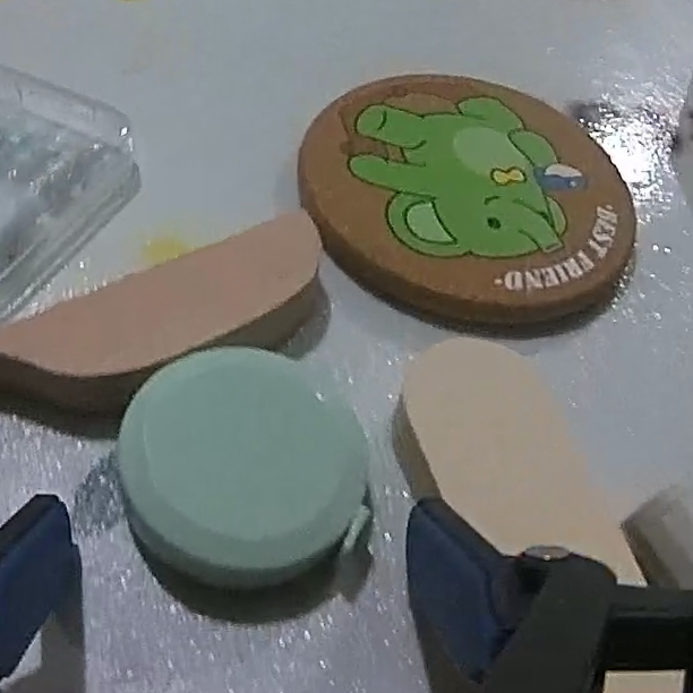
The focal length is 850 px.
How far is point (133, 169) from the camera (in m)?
0.235
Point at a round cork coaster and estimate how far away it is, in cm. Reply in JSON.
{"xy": [471, 204], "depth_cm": 22.0}
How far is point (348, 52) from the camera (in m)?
0.277
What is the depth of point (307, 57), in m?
0.274
